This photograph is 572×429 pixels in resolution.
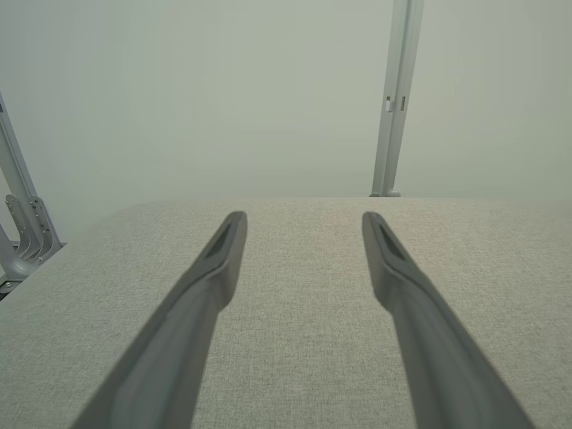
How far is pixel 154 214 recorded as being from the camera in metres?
0.479

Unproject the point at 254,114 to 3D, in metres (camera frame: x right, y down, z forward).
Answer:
(-0.079, -0.264, 0.753)

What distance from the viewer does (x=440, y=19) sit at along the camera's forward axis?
0.644m

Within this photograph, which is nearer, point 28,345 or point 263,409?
point 263,409

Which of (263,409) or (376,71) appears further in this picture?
(376,71)

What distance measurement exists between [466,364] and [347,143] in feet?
2.525

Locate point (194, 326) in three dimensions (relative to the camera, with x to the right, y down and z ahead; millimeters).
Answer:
(-21, 26, 68)

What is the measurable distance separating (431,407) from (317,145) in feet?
2.511

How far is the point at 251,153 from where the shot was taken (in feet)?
2.624

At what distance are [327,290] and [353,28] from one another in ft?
2.101

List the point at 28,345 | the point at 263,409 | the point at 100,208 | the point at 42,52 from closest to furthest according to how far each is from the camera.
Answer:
the point at 263,409, the point at 28,345, the point at 42,52, the point at 100,208

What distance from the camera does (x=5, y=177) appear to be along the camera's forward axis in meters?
0.830

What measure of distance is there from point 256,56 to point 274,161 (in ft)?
0.874

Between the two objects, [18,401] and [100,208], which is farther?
[100,208]

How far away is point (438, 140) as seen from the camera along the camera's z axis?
0.773 meters

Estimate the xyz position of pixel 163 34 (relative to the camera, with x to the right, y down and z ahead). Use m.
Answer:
(-0.288, -0.428, 0.668)

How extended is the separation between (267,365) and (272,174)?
63.8 centimetres

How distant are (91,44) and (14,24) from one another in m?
0.185

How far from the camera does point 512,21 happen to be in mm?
637

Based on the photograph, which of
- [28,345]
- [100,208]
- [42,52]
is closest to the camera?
[28,345]

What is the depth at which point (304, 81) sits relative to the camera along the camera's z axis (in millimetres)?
711

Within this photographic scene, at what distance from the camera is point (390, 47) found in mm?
668

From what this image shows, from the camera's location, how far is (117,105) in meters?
0.748
